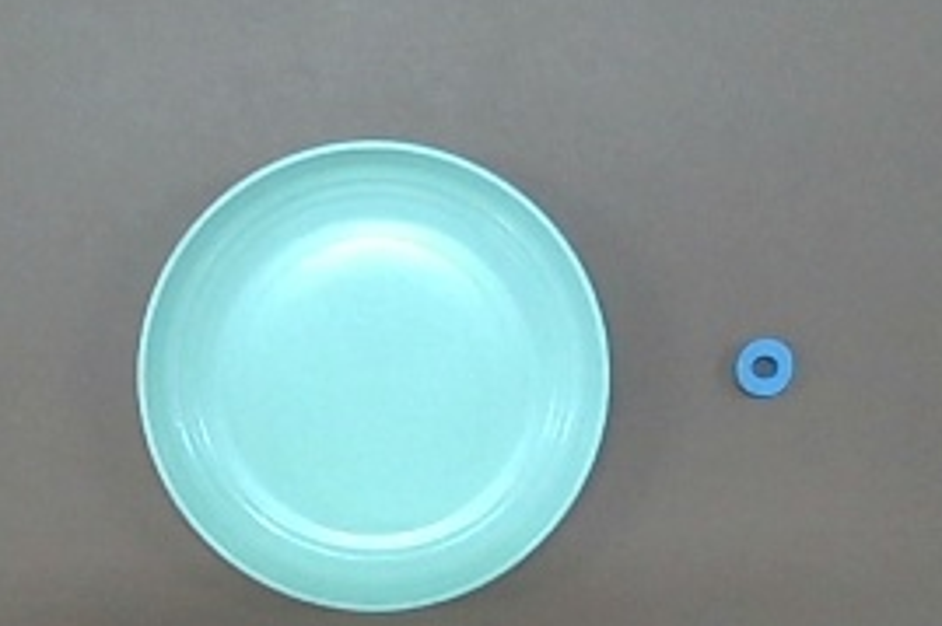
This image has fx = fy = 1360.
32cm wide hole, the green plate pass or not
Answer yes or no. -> Yes.
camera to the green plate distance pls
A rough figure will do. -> 58cm.
